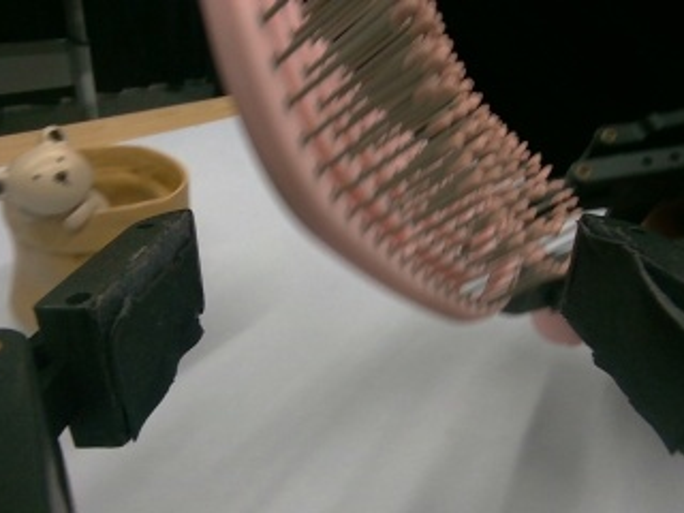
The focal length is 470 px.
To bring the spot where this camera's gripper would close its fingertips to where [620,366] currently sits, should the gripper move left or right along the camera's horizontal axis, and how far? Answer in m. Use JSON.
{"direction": "right", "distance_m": 0.038}

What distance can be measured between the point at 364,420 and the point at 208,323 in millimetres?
100

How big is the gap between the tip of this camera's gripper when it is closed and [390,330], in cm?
17.2

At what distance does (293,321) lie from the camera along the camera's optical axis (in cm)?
26.9

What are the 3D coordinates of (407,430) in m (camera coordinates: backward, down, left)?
(-0.220, 0.083, -0.031)

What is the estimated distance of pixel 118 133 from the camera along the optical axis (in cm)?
47.0

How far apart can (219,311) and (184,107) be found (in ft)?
1.231

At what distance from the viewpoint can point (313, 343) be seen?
0.258m

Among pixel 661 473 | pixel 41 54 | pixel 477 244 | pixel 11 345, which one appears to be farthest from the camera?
pixel 41 54

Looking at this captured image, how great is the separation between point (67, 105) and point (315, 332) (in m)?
2.153

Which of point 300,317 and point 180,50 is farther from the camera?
point 180,50

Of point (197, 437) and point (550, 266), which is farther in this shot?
point (197, 437)

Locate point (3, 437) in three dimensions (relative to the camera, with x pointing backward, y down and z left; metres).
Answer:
(-0.051, 0.020, 0.037)

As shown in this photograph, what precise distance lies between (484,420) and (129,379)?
20.2 centimetres

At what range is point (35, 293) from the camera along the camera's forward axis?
7.98 inches

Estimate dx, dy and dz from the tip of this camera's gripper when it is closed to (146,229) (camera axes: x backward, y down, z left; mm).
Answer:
(21, -7, 50)

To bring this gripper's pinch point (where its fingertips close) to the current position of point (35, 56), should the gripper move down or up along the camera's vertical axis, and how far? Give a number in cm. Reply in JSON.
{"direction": "up", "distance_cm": 64.5}

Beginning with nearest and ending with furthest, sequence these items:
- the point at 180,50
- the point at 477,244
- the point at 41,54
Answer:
1. the point at 477,244
2. the point at 41,54
3. the point at 180,50

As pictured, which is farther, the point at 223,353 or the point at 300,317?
the point at 300,317

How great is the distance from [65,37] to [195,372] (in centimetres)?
192.3

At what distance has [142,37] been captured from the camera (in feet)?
7.008

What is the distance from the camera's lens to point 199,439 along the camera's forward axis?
200 mm

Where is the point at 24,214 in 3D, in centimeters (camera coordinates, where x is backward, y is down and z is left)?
(-17.7, -1.6, 12.1)

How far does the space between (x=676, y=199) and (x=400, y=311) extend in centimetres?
15.8

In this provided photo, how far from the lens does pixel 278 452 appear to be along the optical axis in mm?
201

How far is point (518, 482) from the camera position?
0.683ft

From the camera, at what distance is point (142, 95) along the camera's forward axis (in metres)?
2.257
